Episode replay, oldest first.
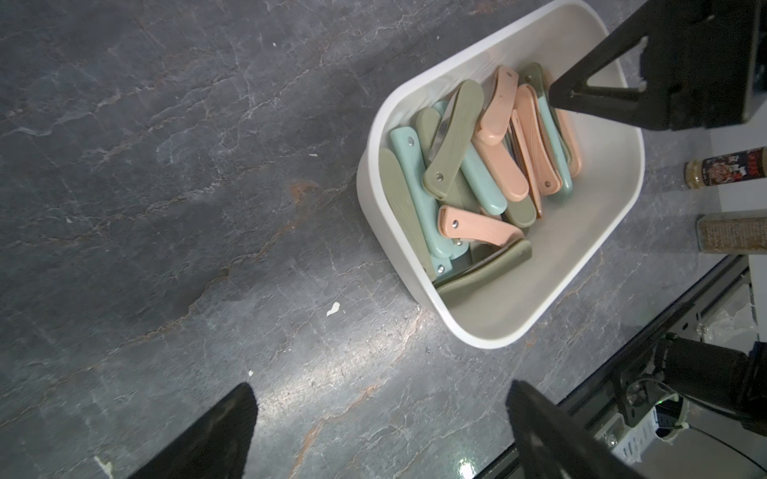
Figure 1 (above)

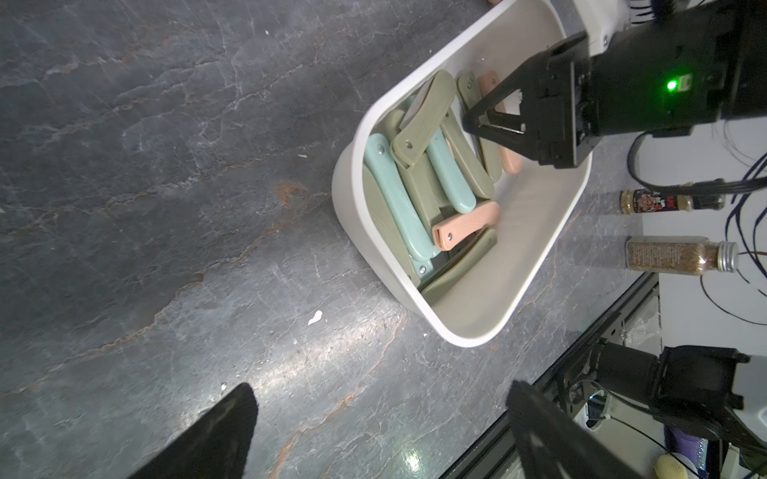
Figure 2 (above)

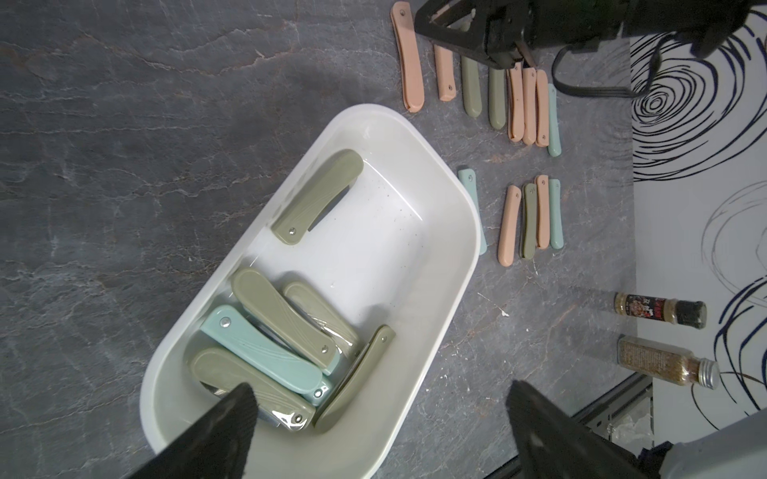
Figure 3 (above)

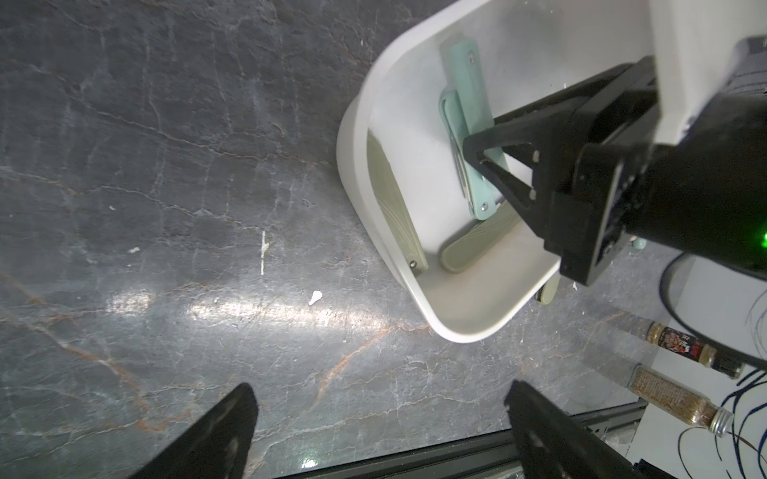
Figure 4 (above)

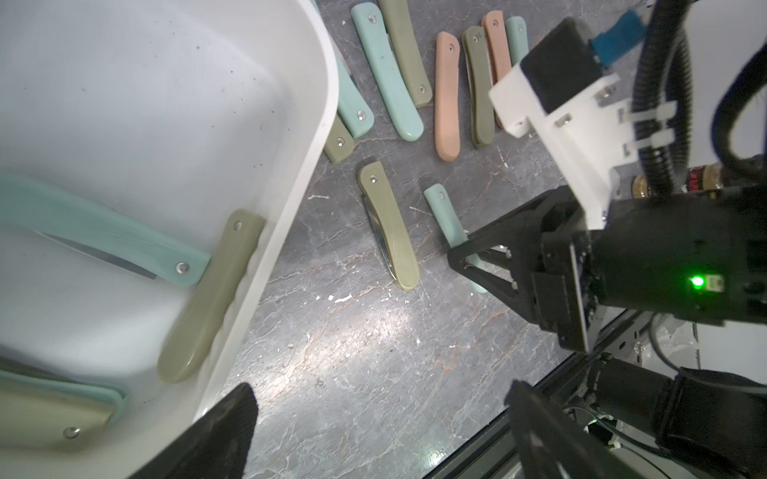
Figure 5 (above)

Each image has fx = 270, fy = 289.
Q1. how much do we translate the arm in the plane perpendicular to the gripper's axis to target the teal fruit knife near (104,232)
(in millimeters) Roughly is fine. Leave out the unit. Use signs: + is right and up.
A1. -147, 28

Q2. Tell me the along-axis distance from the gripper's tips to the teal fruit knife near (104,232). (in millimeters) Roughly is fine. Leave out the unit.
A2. 68

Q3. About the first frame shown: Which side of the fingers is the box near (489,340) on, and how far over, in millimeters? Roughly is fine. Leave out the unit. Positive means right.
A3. 68

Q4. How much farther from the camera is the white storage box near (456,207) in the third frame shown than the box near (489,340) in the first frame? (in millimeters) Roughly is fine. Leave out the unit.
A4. 81

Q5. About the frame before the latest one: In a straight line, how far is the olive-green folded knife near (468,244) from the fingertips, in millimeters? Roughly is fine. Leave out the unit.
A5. 154

